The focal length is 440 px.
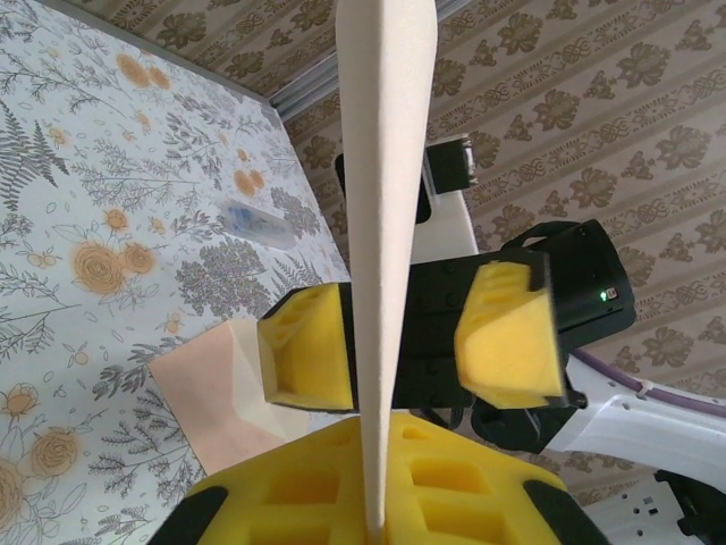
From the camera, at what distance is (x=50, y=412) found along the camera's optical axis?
0.925 feet

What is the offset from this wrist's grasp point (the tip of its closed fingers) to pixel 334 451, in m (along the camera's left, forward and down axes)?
(0.007, -0.019, -0.004)

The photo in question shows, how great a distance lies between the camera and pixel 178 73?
576mm

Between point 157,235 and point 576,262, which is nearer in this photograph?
point 576,262

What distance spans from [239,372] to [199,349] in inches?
2.13

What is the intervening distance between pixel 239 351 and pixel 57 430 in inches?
7.61

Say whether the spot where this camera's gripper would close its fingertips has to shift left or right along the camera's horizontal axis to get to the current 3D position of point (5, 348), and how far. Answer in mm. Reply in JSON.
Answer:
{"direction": "left", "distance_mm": 229}

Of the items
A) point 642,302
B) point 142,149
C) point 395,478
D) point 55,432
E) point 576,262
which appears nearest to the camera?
point 395,478

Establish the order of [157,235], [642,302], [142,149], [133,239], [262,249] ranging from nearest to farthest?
1. [133,239]
2. [157,235]
3. [142,149]
4. [262,249]
5. [642,302]

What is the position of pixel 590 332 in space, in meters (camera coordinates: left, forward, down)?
(-0.139, 0.273, 0.037)

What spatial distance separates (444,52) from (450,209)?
67.4 centimetres

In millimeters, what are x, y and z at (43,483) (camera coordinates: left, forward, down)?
(195, 263, 126)

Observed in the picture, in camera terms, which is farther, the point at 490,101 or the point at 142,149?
the point at 490,101

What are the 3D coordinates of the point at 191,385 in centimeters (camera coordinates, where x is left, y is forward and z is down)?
(15.5, 38.8, 9.9)

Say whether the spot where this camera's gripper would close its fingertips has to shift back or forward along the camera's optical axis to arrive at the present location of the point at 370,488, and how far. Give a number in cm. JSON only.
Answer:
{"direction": "back", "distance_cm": 3.3}

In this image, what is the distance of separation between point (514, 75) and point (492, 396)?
740 millimetres

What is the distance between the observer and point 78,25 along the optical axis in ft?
1.471

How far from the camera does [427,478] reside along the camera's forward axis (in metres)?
0.072

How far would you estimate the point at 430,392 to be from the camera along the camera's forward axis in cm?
20.3

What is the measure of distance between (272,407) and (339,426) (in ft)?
1.360

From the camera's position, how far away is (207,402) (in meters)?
0.396

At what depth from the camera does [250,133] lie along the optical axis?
0.685 meters

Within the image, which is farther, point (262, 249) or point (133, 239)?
point (262, 249)

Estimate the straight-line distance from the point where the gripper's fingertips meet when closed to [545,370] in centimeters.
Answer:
6.5

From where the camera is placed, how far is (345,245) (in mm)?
866

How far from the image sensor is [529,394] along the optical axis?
0.131m

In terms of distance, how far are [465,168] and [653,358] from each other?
2.255ft
